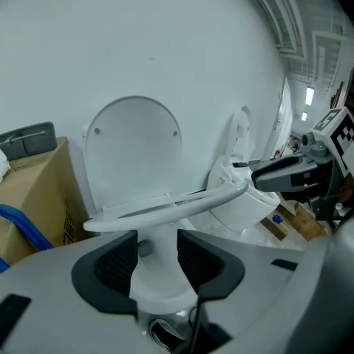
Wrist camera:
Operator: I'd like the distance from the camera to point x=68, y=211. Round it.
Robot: 28 centimeters.
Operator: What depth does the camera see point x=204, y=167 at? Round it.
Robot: 105 centimeters.
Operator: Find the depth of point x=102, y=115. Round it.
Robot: 25 centimeters.
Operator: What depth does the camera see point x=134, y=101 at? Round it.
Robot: 28 centimeters.
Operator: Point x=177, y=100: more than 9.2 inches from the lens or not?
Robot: Yes.
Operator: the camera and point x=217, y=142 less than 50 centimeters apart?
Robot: No.
